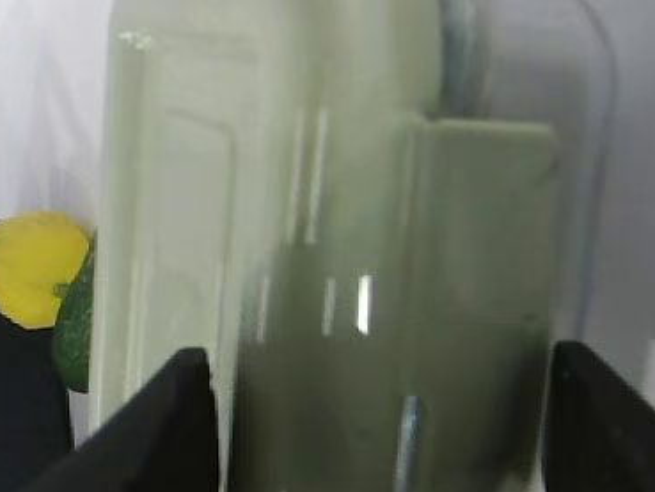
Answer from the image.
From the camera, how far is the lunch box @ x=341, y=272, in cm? Roughly 10 cm
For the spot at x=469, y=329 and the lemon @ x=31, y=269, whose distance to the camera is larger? The lemon @ x=31, y=269
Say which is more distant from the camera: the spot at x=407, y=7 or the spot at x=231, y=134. The spot at x=231, y=134
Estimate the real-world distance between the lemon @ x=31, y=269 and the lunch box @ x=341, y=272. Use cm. Roughly 30 cm
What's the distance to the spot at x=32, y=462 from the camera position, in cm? Roughly 41 cm
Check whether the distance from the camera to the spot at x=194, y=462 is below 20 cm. Yes
